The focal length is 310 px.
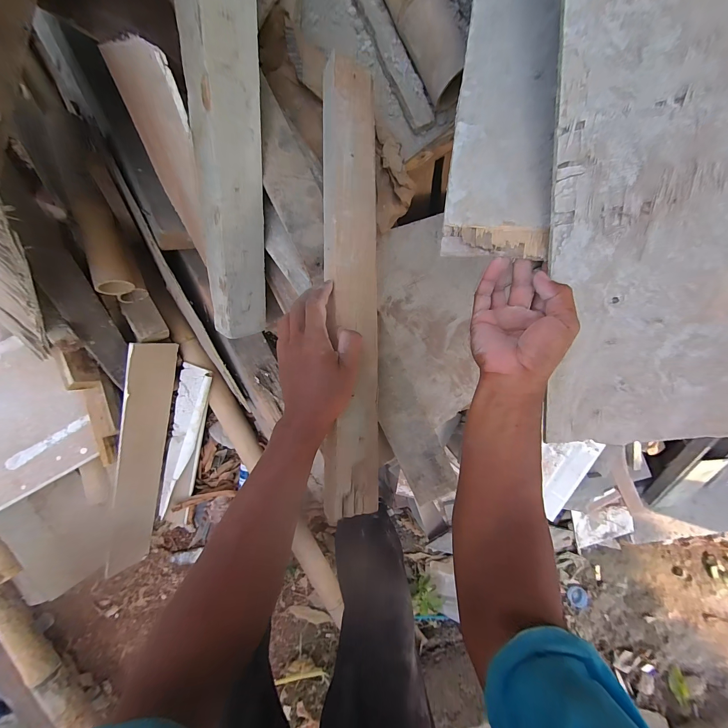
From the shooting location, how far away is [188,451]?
33.97 inches

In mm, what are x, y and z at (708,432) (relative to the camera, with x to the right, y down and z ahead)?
(359, 72, 321)

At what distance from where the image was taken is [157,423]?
0.83 m

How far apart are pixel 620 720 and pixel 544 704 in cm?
4.6

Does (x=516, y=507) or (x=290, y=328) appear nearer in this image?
(x=516, y=507)

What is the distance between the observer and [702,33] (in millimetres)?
231

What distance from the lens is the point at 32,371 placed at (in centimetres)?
80.0

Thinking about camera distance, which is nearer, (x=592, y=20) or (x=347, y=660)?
(x=592, y=20)

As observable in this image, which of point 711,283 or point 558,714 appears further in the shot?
point 711,283

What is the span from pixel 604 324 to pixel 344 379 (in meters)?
0.26

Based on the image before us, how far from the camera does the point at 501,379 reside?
268 mm

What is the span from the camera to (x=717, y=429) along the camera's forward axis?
32.0 centimetres

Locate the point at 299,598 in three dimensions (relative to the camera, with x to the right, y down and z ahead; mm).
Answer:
(-212, 774, 1018)

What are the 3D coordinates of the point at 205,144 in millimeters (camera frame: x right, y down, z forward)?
(-170, -235, 330)

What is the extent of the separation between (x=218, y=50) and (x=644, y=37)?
36.4cm

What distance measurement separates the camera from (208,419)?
87.7 cm

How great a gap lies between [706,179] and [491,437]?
0.28 metres

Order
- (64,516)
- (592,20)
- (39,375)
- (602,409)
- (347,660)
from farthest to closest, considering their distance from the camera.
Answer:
(64,516) → (39,375) → (347,660) → (602,409) → (592,20)

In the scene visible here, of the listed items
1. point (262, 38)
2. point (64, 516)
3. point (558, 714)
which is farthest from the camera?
point (64, 516)

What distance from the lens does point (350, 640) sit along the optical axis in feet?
1.65

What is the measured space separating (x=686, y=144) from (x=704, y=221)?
6.5cm

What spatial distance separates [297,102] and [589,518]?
114.0 centimetres

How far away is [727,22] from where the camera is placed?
0.743 feet
